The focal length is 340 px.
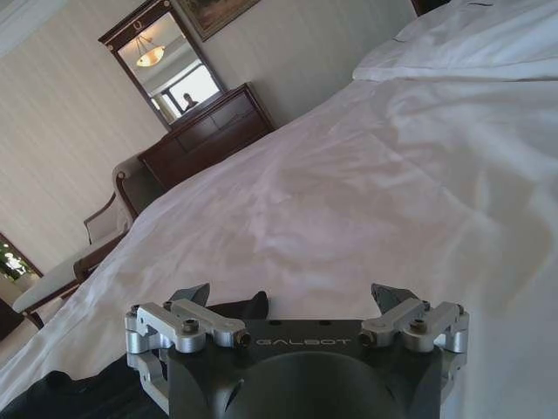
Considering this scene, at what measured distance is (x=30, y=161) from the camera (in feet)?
11.516

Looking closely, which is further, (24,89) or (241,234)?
(24,89)

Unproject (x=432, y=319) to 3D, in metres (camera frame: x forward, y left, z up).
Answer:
(0.129, -0.060, -0.041)

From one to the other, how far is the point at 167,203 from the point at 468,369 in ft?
3.964

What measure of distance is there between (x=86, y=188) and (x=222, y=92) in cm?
179.1

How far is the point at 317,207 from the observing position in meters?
0.501

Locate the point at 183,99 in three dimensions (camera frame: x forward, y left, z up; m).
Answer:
(3.248, 0.870, 1.074)

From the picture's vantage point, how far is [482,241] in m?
0.269

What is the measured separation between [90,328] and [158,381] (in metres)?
0.522

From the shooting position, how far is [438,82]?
0.629 metres

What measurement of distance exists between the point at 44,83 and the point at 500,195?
156.29 inches

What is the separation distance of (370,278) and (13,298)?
18.185 feet

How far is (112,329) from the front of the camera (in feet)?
1.746

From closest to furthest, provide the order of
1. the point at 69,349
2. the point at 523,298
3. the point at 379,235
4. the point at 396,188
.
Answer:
the point at 523,298 → the point at 379,235 → the point at 396,188 → the point at 69,349

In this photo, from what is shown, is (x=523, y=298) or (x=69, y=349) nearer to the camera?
(x=523, y=298)

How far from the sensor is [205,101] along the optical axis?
3.252m

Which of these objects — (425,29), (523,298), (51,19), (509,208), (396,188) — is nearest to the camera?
(523,298)

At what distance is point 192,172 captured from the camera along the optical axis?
3060mm

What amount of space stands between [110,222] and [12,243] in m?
1.296

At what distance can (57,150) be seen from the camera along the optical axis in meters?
3.465

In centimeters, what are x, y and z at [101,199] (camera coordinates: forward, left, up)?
(365.9, 186.3, 14.0)

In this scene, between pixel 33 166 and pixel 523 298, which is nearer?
pixel 523 298

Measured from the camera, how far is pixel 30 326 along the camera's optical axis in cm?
379.2
